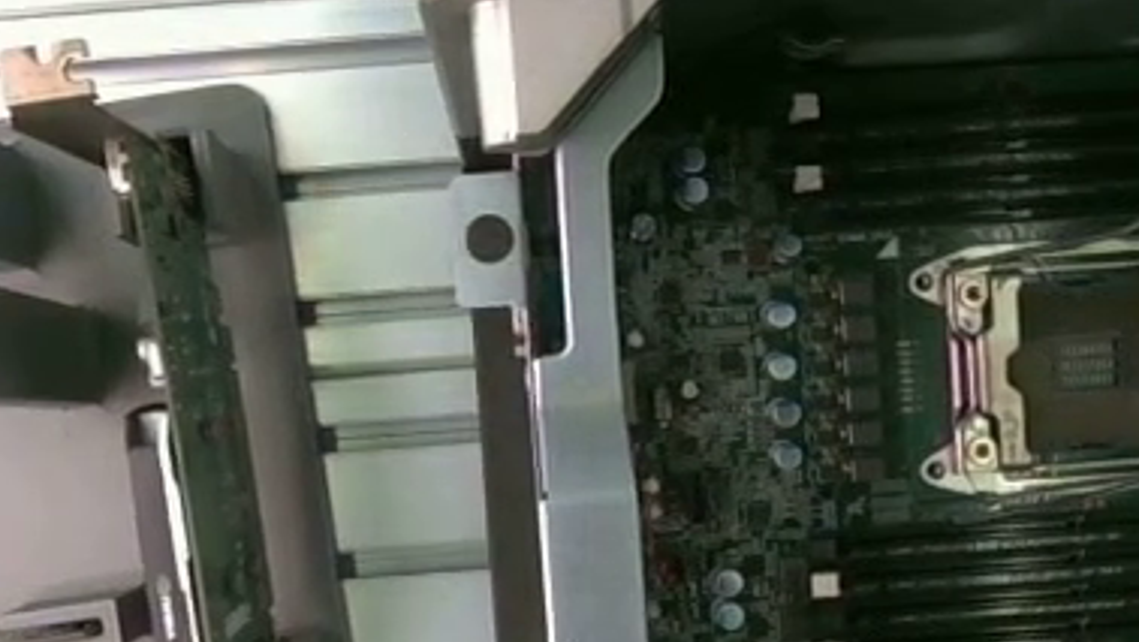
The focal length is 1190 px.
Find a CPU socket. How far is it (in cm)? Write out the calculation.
Location: (1086, 345)
Endpoints: (1076, 241), (1089, 485)
Size in the image = √((1089 − 1076)² + (485 − 241)²) = 244 px
Real size ≈ 7.2 cm
Distance = focal length × real size / size in the image = 1190 × 7.2 / 244 = 35.1 cm
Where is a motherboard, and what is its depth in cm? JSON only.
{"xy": [1074, 402], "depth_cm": 35.0}
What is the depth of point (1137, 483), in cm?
35.2
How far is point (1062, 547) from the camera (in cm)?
35.2
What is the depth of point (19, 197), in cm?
35.2
